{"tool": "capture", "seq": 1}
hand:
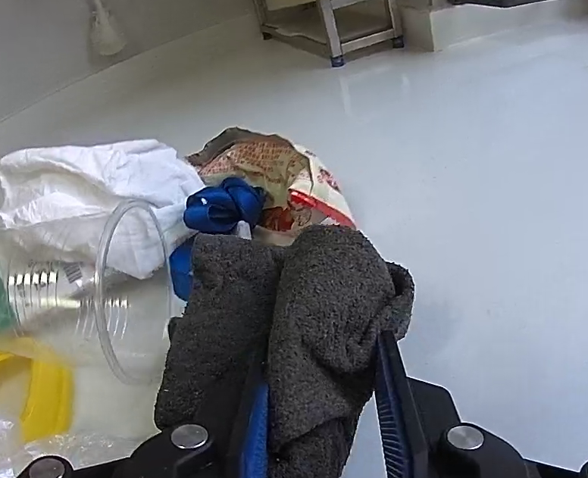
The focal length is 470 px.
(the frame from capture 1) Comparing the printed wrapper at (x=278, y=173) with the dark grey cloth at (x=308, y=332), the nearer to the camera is the dark grey cloth.
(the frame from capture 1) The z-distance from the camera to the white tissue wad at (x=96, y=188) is twenty-one centimetres.
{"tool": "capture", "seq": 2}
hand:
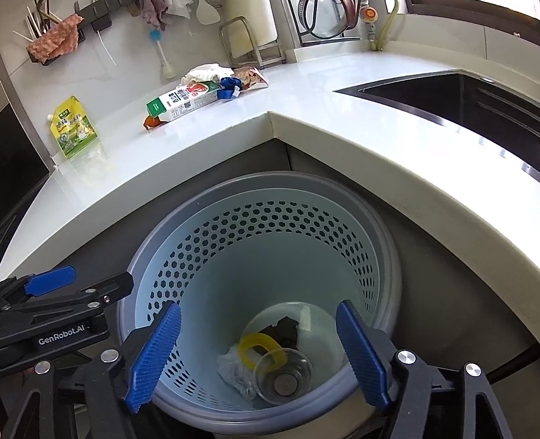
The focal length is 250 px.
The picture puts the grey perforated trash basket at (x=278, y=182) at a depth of twenty-nine centimetres.
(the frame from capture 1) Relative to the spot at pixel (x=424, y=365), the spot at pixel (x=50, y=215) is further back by four centimetres.
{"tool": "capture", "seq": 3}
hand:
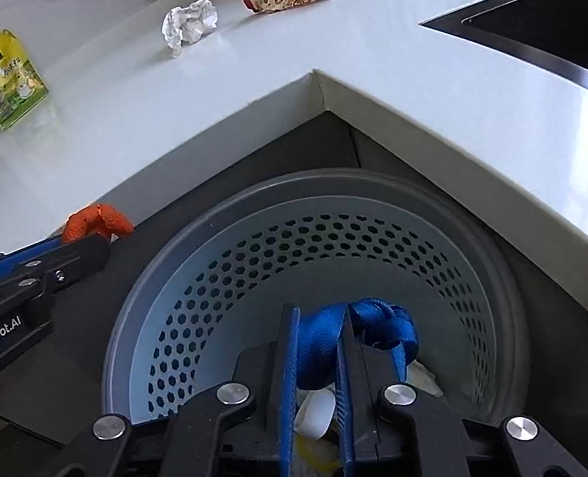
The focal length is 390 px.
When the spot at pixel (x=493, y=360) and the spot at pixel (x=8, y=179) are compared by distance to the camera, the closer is the spot at pixel (x=493, y=360).
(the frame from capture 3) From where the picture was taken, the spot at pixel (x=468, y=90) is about nineteen centimetres away.
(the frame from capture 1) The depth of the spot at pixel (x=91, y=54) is fifty-three centimetres.
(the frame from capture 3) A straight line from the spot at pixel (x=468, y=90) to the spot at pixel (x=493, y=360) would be fifteen centimetres long.
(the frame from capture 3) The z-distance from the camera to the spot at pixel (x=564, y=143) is fifteen centimetres.
